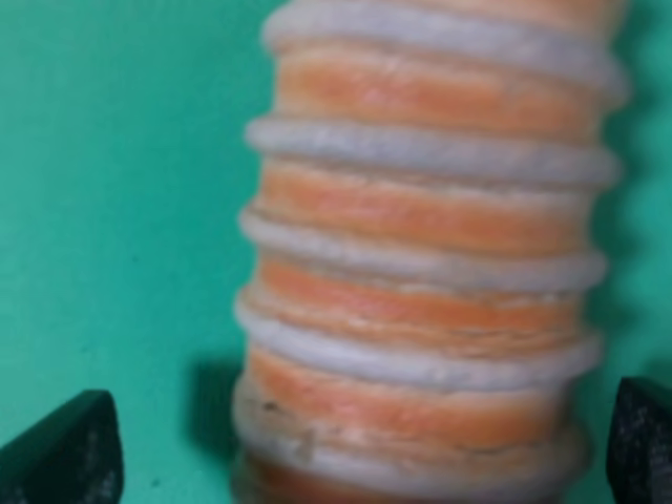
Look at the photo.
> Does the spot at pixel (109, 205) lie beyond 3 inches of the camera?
yes
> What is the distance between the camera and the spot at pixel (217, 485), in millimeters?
Roughly 152 millimeters from the viewpoint.
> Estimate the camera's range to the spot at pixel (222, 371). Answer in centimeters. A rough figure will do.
It's 15 centimeters away.
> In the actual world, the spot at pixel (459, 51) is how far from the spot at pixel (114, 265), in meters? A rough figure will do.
Estimated: 0.09 meters.
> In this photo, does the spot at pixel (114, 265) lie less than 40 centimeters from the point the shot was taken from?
yes
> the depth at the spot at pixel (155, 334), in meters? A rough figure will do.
That's 0.15 meters.
